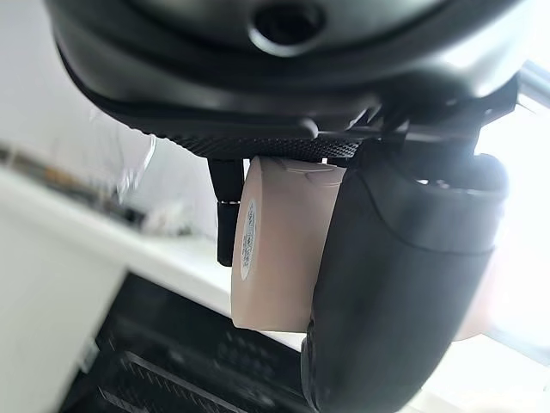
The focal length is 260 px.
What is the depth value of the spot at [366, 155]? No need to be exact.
63mm.
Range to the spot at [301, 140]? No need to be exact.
92mm.
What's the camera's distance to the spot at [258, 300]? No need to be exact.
86mm.
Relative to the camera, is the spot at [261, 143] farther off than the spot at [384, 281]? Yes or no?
Yes.
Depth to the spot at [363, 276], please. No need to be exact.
66mm.
